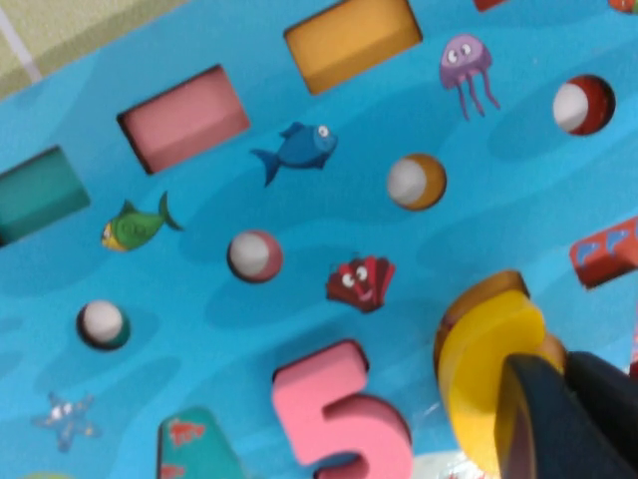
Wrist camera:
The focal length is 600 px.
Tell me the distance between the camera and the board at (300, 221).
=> Around 12.7 cm.
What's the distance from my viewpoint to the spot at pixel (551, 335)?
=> Roughly 13.1 cm.
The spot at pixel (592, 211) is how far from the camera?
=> 12.5 cm or so.
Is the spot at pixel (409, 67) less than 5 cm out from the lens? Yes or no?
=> no
